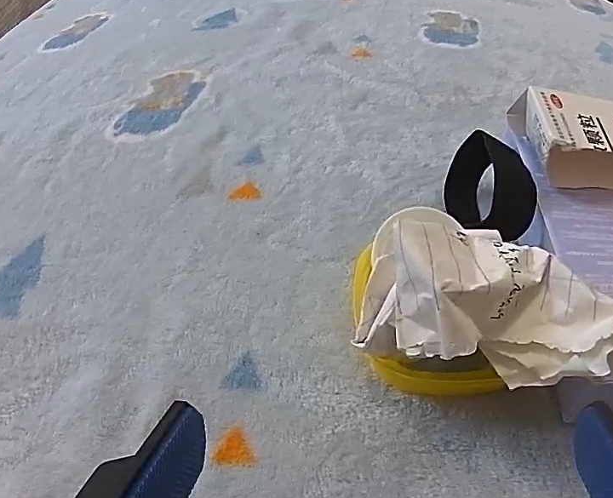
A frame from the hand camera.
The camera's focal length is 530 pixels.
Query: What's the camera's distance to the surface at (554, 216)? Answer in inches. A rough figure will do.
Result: ~8in
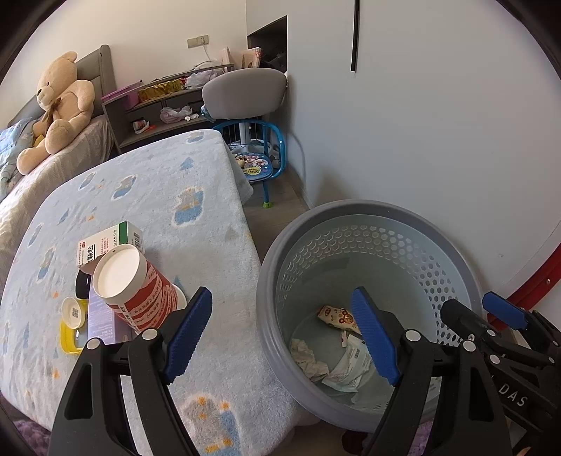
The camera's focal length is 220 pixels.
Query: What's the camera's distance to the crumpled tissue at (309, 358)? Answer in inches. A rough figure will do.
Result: ~13in
